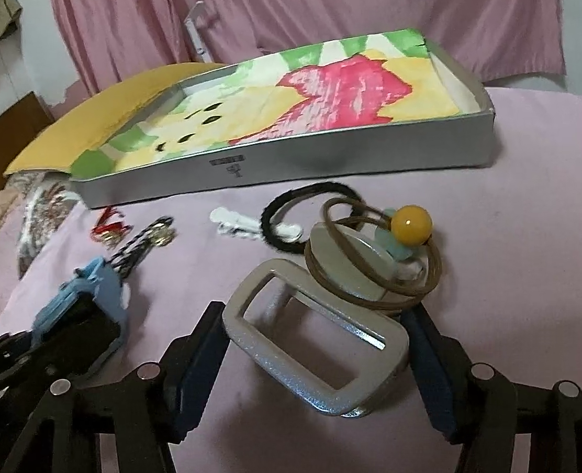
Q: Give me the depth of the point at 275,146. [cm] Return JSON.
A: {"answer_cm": 18.1}
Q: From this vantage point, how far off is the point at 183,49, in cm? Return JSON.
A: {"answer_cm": 126.7}
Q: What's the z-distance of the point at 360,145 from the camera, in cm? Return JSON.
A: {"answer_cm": 17.2}
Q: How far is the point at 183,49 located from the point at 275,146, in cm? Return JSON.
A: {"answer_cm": 145.0}
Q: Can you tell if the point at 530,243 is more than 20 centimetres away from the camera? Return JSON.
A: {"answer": false}
